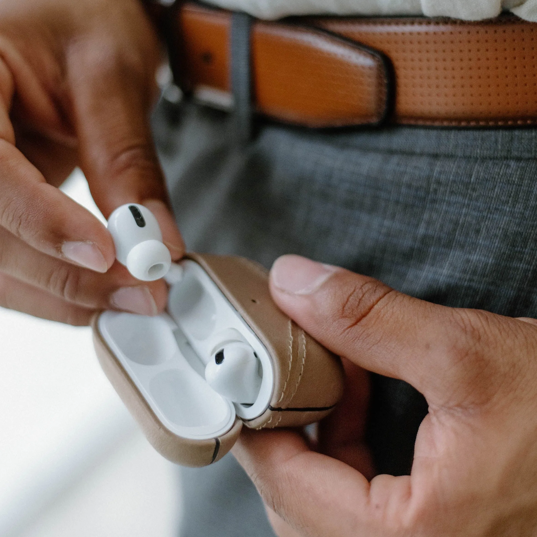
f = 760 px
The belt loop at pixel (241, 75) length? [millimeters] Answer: 48
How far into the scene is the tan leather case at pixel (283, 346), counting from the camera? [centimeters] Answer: 21.4
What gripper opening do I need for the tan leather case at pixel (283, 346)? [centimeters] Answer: 5.6
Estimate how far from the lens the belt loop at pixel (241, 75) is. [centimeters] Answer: 27.5
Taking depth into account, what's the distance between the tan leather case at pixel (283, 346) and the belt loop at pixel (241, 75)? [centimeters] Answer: 11.1
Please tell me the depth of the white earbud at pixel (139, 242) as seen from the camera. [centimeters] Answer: 22.3
